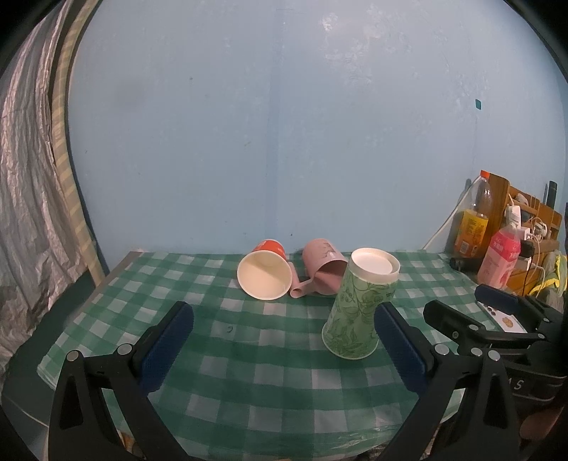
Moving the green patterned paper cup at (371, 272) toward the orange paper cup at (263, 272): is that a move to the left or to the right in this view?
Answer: left
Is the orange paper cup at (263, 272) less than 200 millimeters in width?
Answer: yes
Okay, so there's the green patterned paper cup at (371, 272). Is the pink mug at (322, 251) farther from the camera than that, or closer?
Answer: farther
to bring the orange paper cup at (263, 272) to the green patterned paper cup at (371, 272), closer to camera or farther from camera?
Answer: closer
